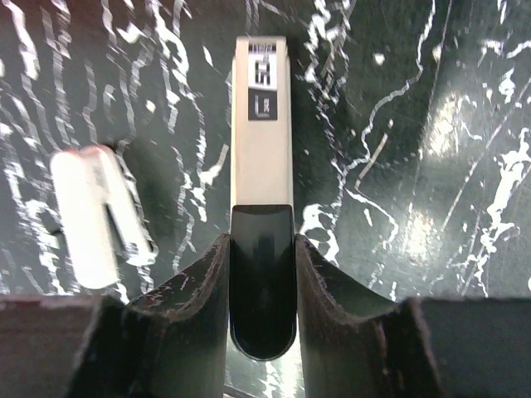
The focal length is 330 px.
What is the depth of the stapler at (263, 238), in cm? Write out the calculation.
Physical size ≈ 14.2 cm
Edge pixels: (263, 38), (263, 358)
Apparent size = 358 - 38 = 320 px
Distance from the camera = focal length * physical size / apparent size = 330 * 14.2 / 320 = 14.6 cm
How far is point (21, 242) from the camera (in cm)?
36.6
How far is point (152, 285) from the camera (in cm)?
30.3
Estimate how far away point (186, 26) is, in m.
0.201
